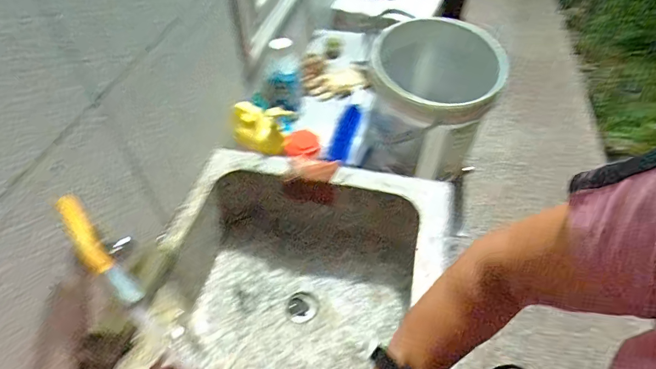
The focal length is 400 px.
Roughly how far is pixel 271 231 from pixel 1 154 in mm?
568

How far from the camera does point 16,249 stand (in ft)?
1.52

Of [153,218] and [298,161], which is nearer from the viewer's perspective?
[153,218]

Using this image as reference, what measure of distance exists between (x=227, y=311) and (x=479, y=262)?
2.026 ft

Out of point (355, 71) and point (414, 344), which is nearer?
point (414, 344)

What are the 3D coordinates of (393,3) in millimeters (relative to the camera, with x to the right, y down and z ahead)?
(296, -815, 1796)

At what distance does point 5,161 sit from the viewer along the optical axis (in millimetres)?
435

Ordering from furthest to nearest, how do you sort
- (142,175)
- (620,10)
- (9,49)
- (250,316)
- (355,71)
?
(355,71), (250,316), (142,175), (9,49), (620,10)

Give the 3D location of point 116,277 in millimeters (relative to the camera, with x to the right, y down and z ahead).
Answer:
(-209, 91, 394)

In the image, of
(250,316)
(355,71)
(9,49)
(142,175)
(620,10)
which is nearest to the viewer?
(620,10)

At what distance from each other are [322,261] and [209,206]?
29.1 centimetres

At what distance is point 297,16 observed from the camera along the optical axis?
4.091 ft

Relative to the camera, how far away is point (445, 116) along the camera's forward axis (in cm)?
82.1

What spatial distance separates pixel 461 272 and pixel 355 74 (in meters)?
1.03

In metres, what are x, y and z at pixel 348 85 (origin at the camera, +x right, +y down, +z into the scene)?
(0.067, -0.320, 1.293)

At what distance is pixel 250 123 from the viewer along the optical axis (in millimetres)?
900

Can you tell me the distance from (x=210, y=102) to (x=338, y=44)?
620 mm

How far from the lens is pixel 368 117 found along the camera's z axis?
3.669ft

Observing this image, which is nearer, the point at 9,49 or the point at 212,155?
the point at 9,49

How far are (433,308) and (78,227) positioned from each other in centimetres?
37.4

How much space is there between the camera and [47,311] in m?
0.55

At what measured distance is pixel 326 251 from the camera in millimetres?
941

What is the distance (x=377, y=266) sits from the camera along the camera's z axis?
36.78 inches
